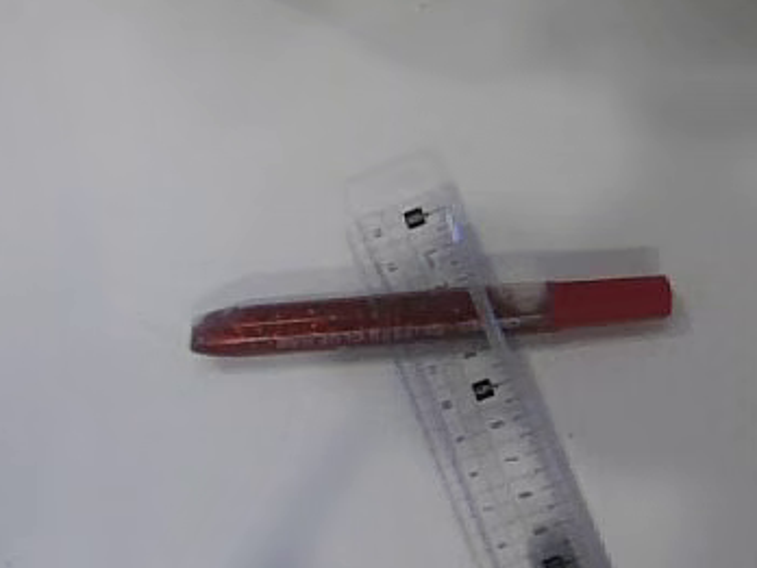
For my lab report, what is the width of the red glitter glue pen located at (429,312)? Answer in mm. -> 14 mm
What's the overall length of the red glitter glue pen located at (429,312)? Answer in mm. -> 130 mm
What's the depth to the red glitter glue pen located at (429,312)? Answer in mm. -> 288 mm
